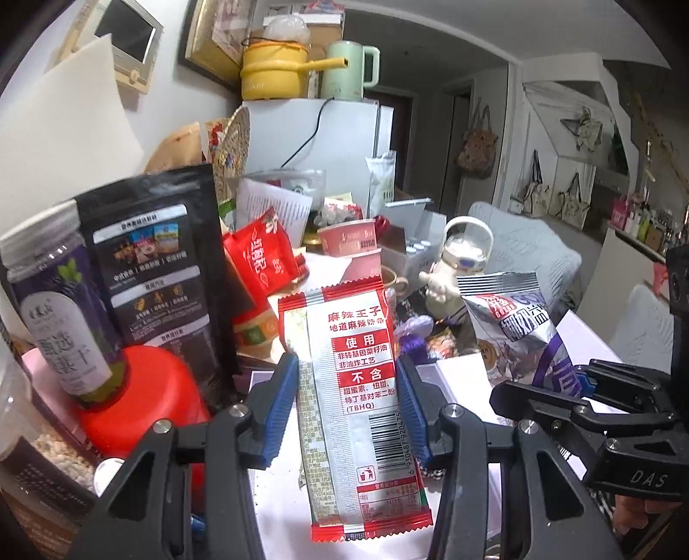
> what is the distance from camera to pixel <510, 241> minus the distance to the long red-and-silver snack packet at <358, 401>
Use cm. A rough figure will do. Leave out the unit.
51
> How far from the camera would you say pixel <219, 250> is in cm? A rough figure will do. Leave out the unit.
22
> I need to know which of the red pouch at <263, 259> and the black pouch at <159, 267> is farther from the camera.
red pouch
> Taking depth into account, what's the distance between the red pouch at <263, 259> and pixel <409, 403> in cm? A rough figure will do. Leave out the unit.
32
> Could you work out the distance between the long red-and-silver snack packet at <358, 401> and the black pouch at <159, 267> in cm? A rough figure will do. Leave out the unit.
19
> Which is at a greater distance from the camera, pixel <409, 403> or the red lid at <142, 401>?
red lid at <142, 401>
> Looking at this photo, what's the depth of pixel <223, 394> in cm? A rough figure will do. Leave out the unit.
27
